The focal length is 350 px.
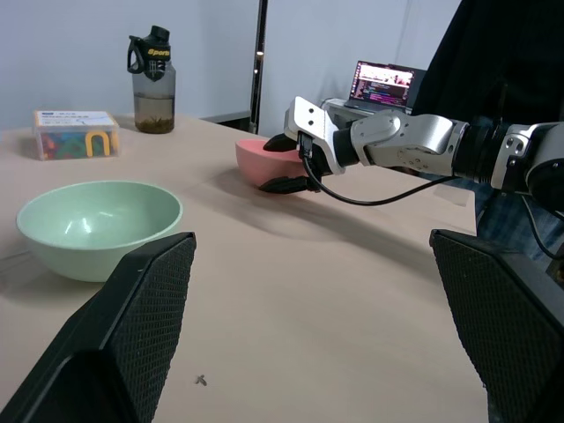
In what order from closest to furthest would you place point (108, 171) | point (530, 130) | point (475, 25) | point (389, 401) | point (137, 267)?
point (137, 267) → point (389, 401) → point (530, 130) → point (108, 171) → point (475, 25)

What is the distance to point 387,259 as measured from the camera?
385 millimetres

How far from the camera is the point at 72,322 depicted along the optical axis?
6.1 cm

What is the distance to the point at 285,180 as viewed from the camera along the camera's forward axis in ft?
1.55

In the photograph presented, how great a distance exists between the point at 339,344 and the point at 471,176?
22.5 cm

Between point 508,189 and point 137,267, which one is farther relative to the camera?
point 508,189

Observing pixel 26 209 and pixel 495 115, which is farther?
pixel 495 115

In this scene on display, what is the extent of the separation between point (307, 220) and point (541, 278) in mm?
377

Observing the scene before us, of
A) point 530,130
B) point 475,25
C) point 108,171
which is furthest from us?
point 475,25

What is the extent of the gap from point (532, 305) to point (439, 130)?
338 millimetres

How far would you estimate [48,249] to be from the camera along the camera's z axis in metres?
0.26

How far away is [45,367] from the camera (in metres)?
0.05

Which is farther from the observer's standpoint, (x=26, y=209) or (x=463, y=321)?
(x=26, y=209)

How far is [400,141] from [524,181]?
4.80 inches

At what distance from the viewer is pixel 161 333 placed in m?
0.08

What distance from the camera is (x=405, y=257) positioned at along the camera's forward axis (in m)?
0.39

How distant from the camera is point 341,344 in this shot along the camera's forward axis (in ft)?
0.88

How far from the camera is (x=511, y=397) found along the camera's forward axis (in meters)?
0.07

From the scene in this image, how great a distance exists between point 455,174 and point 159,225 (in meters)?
0.31

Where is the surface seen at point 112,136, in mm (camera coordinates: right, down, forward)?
(-275, -126, 565)

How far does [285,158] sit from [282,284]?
0.20 metres

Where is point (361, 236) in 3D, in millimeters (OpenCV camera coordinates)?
(96, 28, 423)

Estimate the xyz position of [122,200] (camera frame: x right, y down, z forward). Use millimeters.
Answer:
(-168, -14, 367)
